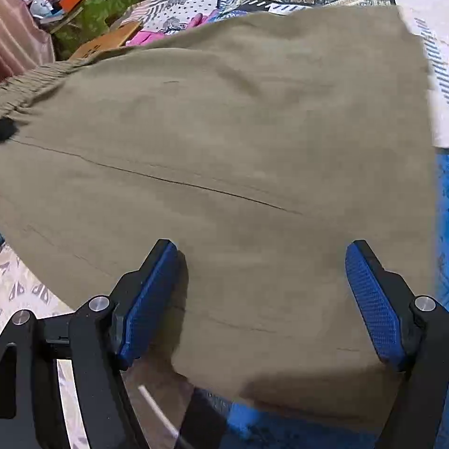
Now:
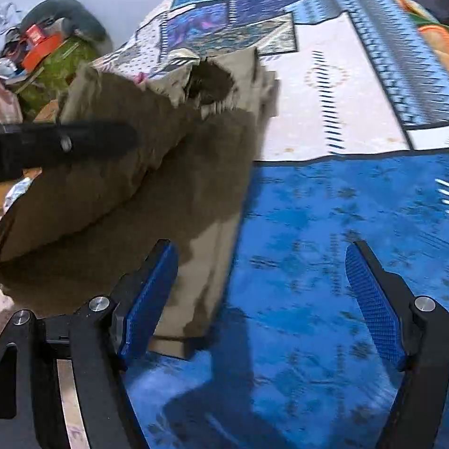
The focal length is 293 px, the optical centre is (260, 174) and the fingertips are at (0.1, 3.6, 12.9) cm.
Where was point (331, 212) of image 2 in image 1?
out of view
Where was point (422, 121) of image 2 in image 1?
out of view
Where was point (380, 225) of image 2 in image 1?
out of view
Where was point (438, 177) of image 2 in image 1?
out of view
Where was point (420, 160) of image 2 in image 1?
out of view
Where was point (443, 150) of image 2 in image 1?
out of view
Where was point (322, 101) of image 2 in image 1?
[439, 78]
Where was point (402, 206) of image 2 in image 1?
out of view
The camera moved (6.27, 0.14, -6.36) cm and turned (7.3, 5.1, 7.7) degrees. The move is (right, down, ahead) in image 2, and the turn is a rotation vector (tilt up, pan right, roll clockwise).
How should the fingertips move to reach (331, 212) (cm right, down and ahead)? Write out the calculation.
Match in image 1: out of view, so can't triangulate
Depth ~ 20.2 cm
Right of the camera ~ 5.1 cm
Down from the camera ~ 2.7 cm
Offset = (right, down, depth) - fingertips = (5.1, 2.7, 20.2) - (0.1, 3.6, 12.9) = (5.0, -0.9, 7.3) cm
Would the fingertips close on that exact spot? no
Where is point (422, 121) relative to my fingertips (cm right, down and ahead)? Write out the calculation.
Match in image 1: out of view, so can't triangulate
Depth ~ 24.7 cm
Right of the camera ~ 15.6 cm
Down from the camera ~ -5.0 cm
Offset = (right, down, depth) - fingertips = (15.6, -5.0, 24.7) - (0.1, 3.6, 12.9) = (15.5, -8.6, 11.8) cm
Would the fingertips close on that exact spot? no
